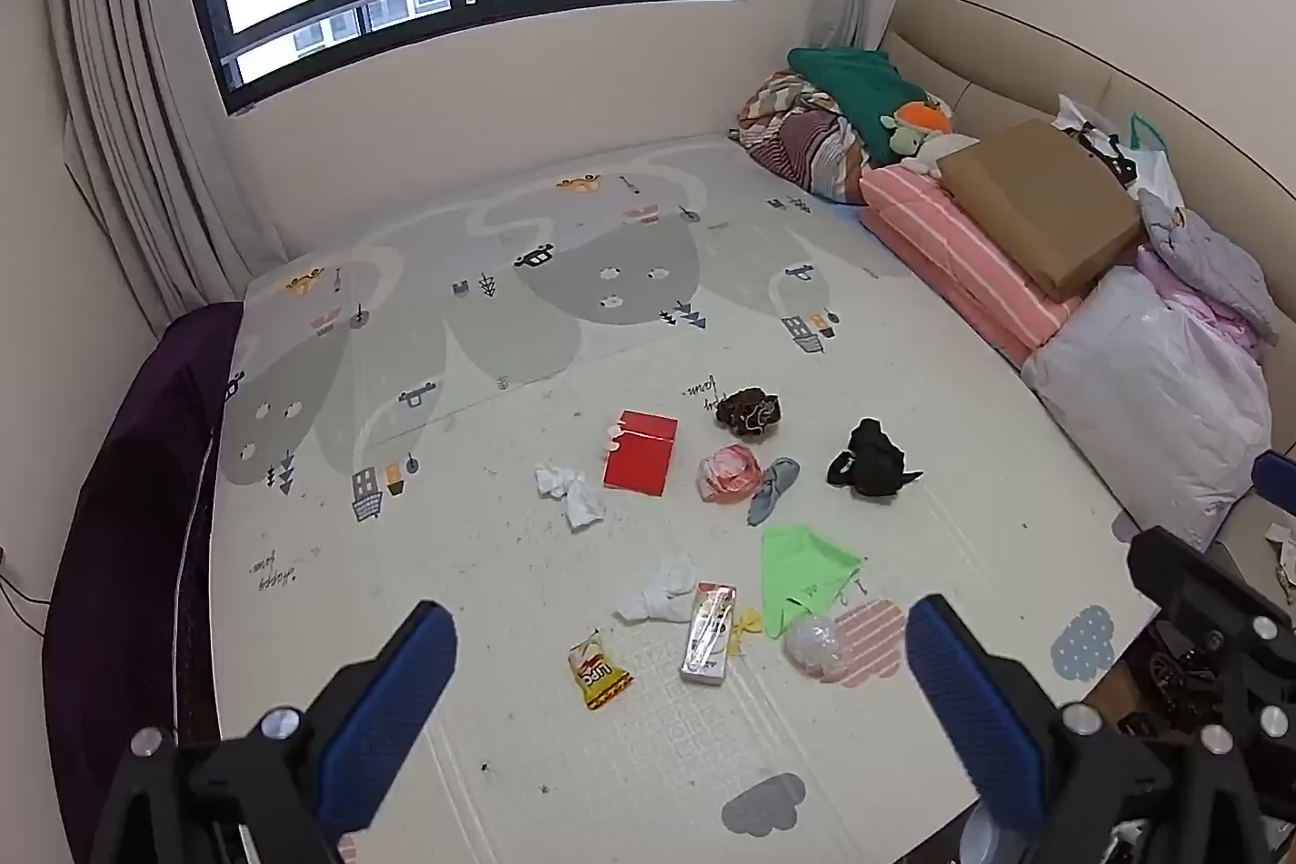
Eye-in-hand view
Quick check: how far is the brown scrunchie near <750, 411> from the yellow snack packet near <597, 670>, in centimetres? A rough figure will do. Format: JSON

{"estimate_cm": 44}

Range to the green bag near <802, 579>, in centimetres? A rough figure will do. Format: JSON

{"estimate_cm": 74}

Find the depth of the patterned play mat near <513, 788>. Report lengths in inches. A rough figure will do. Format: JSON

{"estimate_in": 22}

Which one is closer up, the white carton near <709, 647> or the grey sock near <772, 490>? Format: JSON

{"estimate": "white carton"}

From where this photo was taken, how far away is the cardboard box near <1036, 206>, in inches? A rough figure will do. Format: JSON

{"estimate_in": 34}

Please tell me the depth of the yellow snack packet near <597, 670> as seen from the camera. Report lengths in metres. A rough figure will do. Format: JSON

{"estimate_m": 0.66}

